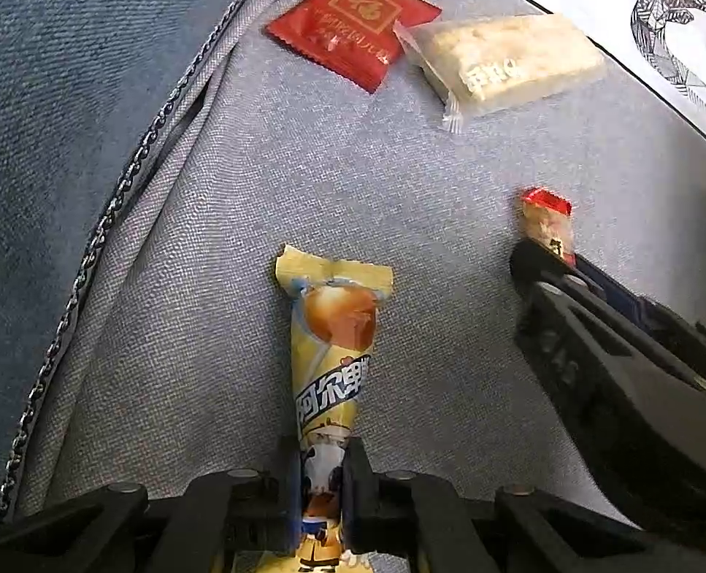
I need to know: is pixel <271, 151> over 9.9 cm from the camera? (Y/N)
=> Y.
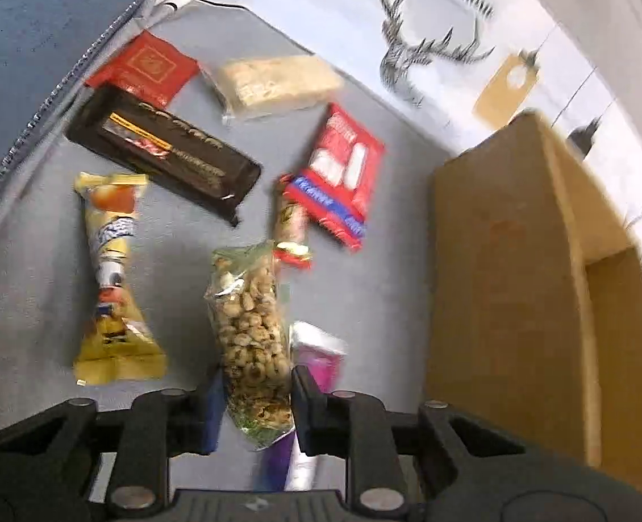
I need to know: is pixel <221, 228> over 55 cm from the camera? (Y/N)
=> N.
